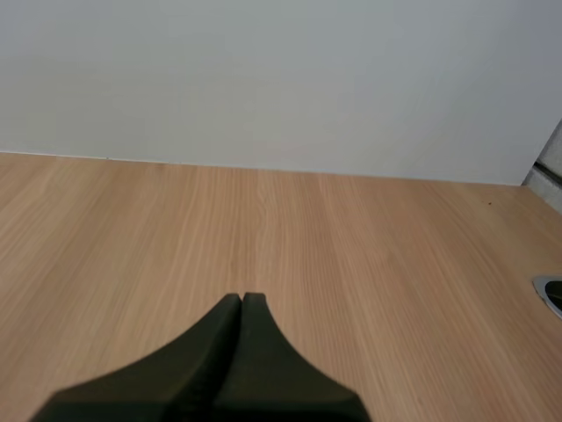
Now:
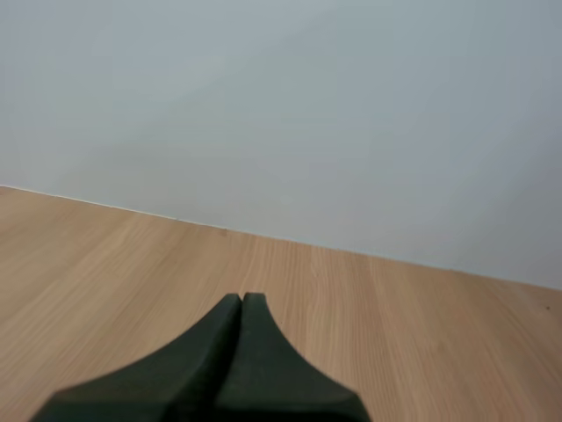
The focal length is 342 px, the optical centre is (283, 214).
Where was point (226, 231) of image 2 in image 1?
[163, 165]
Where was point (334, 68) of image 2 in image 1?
out of view
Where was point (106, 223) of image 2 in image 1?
[22, 173]
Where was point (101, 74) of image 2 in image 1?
out of view
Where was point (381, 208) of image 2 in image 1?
[326, 122]
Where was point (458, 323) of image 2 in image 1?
[407, 230]
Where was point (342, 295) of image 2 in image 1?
[292, 218]
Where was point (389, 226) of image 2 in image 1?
[336, 140]
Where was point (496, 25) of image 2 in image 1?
out of view
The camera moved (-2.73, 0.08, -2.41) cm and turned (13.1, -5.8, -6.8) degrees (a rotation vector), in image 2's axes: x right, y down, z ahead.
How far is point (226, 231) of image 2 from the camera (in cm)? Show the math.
Same point in image 1: (163, 165)
Lens distortion: small
Corrected for the turn = (163, 165) rotated by (-13.1, 5.8, 6.8) degrees = (204, 232)
Disparity in x = 204 - 226 = -22 px
Pixels from centre = 204 - 283 = -79 px
Depth = (focal length * move right - pixels from centre * move ahead) / disparity = (342 * (-2.73) - (-79) * (-2.41)) / (-22) = (-933.66 - 190.39) / (-22) = -1124.05 / (-22) = 51.1 cm
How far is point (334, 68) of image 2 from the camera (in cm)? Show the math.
Same point in image 1: out of view, so can't triangulate
Depth ~ 40.2 cm
